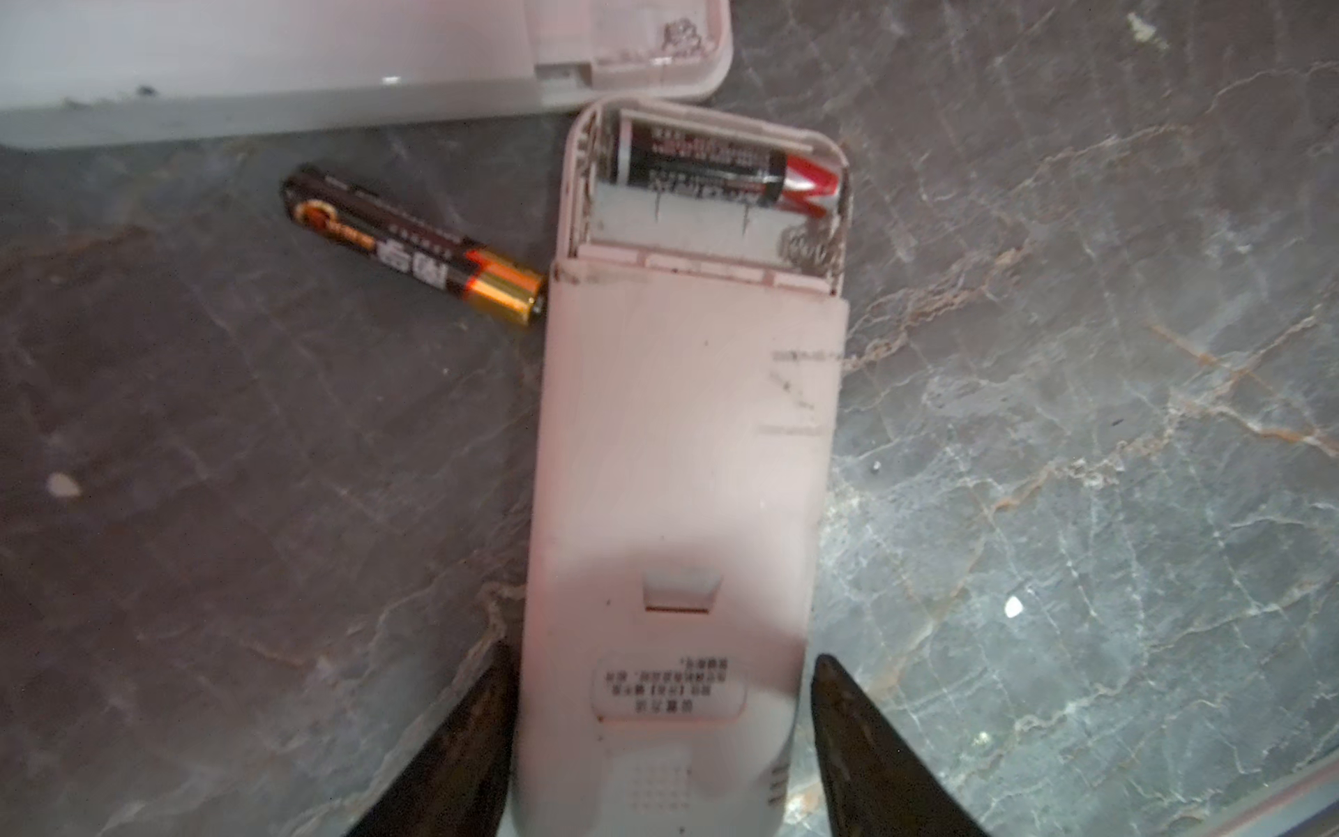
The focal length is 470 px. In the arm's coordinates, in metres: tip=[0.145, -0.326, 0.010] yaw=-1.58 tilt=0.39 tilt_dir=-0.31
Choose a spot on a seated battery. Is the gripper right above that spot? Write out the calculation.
Seated battery: pixel (712, 171)
Spot straight below the gripper: (660, 688)
Error right in the picture ≈ 0.008 m
Error up in the picture ≈ 0.091 m
Picture right, in the arm's axes = (cos(yaw), sin(yaw)) = (cos(-1.58), sin(-1.58)) = (-0.009, -1.000)
Picture up, in the arm's axes = (-sin(yaw), cos(yaw)) = (1.000, -0.009)
Move = error right × picture right + error up × picture up = 0.008 × (-0.009, -1.000) + 0.091 × (1.000, -0.009) = (0.091, -0.009) m
Target = tip + move = (0.145, -0.326) + (0.091, -0.009) = (0.236, -0.335) m
Distance to move = √(0.091² + (-0.009)²) = 0.091 m
Lined up (within 0.02 m)? 0.091 ≥ 0.02, so no
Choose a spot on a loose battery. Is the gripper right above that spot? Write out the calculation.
Loose battery: pixel (413, 246)
Spot straight below the gripper: (660, 688)
Error right in the picture ≈ -0.043 m
Error up in the picture ≈ 0.079 m
Picture right, in the arm's axes = (cos(yaw), sin(yaw)) = (cos(-1.58), sin(-1.58)) = (-0.009, -1.000)
Picture up, in the arm's axes = (-sin(yaw), cos(yaw)) = (1.000, -0.009)
Move = error right × picture right + error up × picture up = -0.043 × (-0.009, -1.000) + 0.079 × (1.000, -0.009) = (0.079, 0.042) m
Target = tip + move = (0.145, -0.326) + (0.079, 0.042) = (0.224, -0.284) m
Distance to move = √(0.079² + 0.042²) = 0.089 m
Lined up (within 0.02 m)? 0.089 ≥ 0.02, so no
